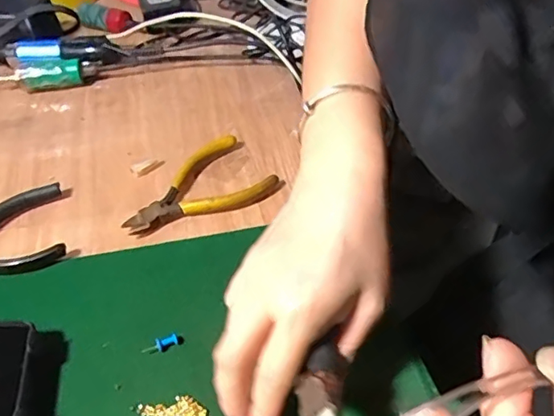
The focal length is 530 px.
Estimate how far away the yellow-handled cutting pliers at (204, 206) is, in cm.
41.9
